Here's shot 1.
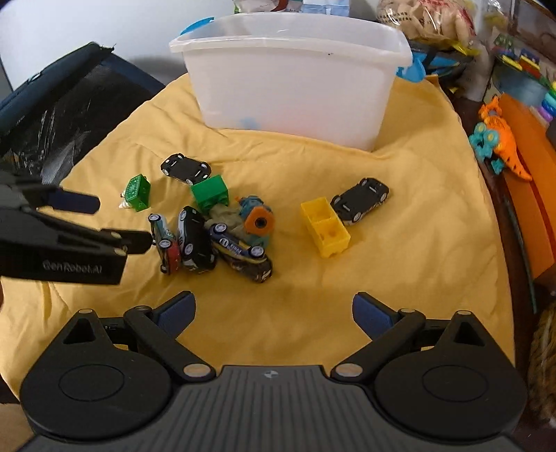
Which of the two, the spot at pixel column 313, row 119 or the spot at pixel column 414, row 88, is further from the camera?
spot at pixel column 414, row 88
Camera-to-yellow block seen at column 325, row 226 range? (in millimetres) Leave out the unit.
199
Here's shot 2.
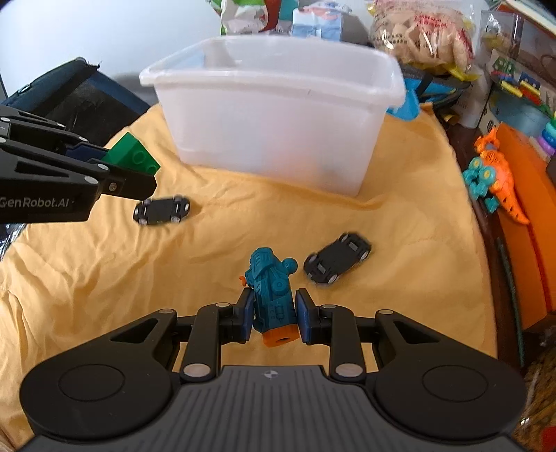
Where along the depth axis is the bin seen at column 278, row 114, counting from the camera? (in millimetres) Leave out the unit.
197
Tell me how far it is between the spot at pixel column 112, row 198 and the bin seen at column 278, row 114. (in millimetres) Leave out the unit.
219
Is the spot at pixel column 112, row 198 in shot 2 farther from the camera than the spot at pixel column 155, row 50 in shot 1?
No
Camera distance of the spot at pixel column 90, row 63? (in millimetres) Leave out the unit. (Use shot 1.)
379
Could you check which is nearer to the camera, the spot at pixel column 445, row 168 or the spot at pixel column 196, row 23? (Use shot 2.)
spot at pixel column 445, row 168
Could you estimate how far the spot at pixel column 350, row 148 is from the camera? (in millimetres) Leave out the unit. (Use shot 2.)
206
